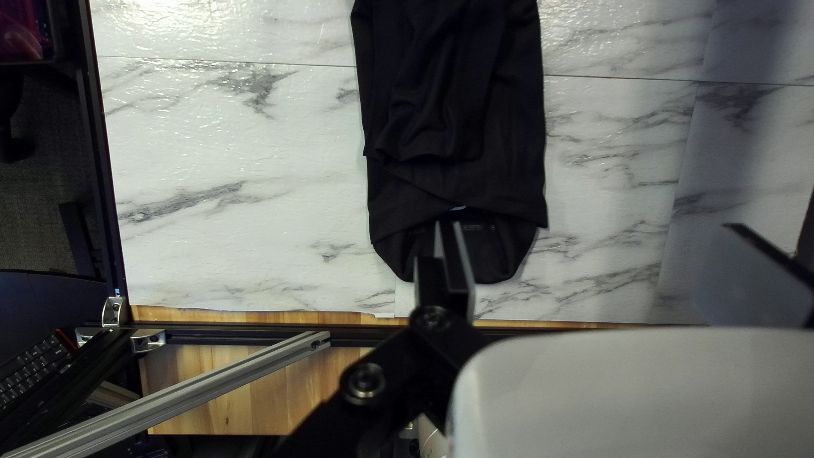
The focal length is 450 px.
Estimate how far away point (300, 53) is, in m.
0.448
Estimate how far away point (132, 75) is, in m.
0.448
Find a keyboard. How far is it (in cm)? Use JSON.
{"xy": [32, 360], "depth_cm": 69.8}
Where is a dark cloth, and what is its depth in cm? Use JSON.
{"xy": [447, 51], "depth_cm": 41.4}
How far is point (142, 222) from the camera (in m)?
0.489
